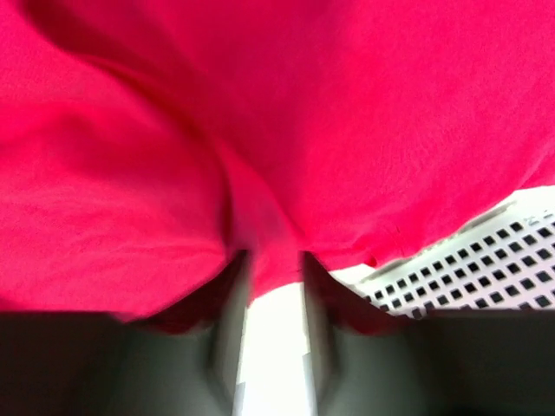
Question: the spot at <424, 224> or the spot at <282, 156> nearer to camera
Use a full sentence.
Answer: Checking the spot at <424, 224> against the spot at <282, 156>, the one with less depth is the spot at <282, 156>.

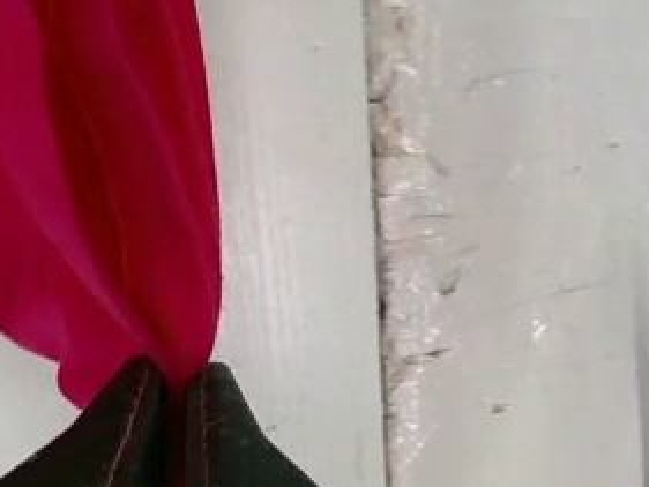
Question: the spot at <264, 58> or the spot at <643, 35> nearer to camera
Use a full sentence.
Answer: Checking the spot at <264, 58> against the spot at <643, 35>, the one with less depth is the spot at <264, 58>.

